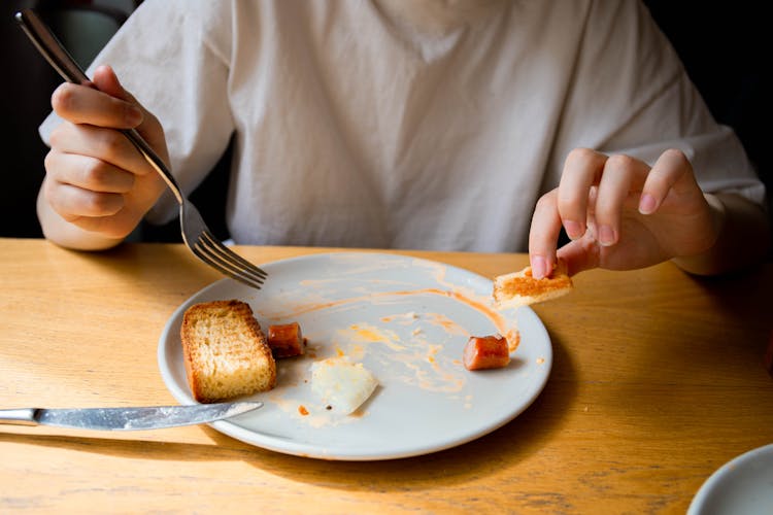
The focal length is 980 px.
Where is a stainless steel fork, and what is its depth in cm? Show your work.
Location: (187, 209)
Edges: (22, 11), (255, 287)
Size in the image = sqrt((255 - 22)**2 + (287 - 11)**2) = 361 px
Actual size ~ 22.6 cm
Distance from the camera = focal length * actual size / size in the image = 980 * 22.6 / 361 = 61.4 cm
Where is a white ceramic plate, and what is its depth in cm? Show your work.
Location: (390, 345)
Edges: (161, 348), (550, 361)
Size in the image = sqrt((550 - 161)**2 + (361 - 348)**2) = 389 px
Actual size ~ 22.4 cm
Distance from the camera = focal length * actual size / size in the image = 980 * 22.4 / 389 = 56.4 cm
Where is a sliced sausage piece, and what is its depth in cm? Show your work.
Location: (486, 352)
Edges: (464, 355), (509, 349)
Size in the image = sqrt((509 - 464)**2 + (355 - 349)**2) = 45 px
Actual size ~ 2.6 cm
Distance from the camera = focal length * actual size / size in the image = 980 * 2.6 / 45 = 56.6 cm
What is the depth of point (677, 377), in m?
0.561
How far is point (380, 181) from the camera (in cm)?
82.2
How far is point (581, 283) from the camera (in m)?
0.665
